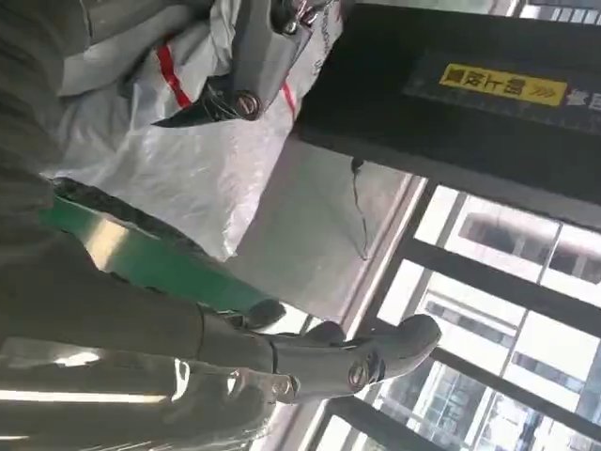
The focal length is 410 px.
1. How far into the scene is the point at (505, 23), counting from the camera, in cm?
around 28.8 cm
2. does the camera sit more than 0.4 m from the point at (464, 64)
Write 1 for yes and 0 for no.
0
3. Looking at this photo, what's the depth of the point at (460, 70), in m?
around 0.291 m
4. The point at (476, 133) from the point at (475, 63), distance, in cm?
around 5.9 cm
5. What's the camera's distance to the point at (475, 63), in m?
around 0.288 m
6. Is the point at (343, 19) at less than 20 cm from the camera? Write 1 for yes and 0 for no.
0
